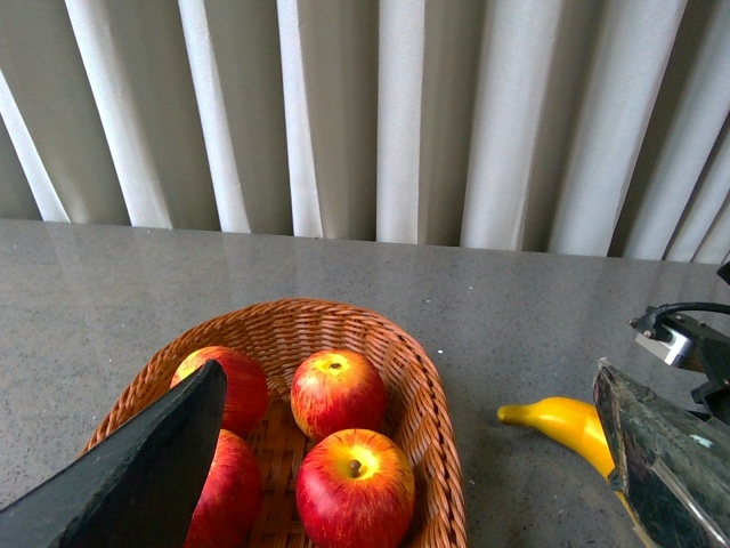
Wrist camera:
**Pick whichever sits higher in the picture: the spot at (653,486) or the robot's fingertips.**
the robot's fingertips

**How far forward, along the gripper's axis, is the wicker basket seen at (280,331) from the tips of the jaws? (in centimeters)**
26.8 cm

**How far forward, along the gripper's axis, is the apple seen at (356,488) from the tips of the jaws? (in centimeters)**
8.2 cm

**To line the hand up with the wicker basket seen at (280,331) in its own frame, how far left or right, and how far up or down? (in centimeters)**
left by 8.7 cm and down by 18.5 cm

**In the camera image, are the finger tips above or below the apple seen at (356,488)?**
above

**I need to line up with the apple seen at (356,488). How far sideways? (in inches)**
left by 0.5 in

